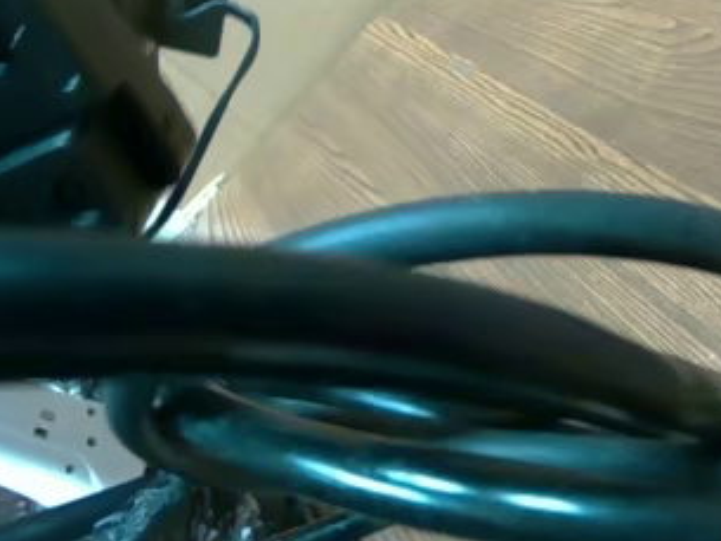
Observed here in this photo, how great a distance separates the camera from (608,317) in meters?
0.518

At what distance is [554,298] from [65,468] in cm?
33.7

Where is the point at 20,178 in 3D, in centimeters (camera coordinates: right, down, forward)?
(-4.9, -1.4, 11.8)

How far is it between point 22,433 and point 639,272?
1.296ft

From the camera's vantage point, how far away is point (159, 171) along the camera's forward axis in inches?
5.01

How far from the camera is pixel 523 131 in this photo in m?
0.683

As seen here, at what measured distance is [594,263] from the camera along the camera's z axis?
1.804ft

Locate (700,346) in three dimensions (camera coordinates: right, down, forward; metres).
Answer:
(0.211, 0.047, 0.459)

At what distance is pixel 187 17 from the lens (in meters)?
0.218

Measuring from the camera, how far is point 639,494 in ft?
0.222

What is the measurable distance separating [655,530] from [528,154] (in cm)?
62.4

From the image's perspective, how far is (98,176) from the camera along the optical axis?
4.69 inches

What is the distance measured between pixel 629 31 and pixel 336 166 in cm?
36.4

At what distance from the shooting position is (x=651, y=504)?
0.067 metres

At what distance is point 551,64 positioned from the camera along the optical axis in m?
0.706

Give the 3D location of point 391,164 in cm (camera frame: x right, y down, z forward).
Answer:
(3.4, -11.2, 80.4)
